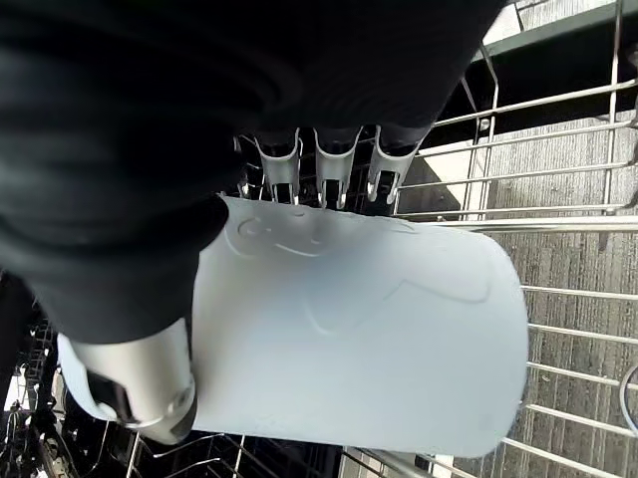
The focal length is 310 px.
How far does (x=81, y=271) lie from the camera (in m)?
0.056

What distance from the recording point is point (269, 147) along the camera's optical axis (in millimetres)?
123

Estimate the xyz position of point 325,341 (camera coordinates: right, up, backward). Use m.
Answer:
(0.008, -0.030, -0.108)

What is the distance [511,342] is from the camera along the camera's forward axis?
111 mm

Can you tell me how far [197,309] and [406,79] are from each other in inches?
3.48

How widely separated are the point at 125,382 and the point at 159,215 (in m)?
0.046

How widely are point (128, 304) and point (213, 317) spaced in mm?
43

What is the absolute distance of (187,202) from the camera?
0.060 m

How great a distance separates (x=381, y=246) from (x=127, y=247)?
84 millimetres

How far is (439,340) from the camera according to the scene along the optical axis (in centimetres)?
11.1

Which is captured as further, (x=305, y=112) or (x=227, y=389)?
(x=227, y=389)

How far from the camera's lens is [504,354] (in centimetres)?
11.1

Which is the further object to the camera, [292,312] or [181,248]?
[292,312]

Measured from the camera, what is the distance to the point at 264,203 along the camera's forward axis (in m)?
0.118

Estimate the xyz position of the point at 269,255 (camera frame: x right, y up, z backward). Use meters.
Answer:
(-0.012, 0.000, -0.110)

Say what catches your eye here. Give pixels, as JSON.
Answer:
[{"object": "cup", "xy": [359, 329]}]

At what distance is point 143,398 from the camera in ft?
0.268
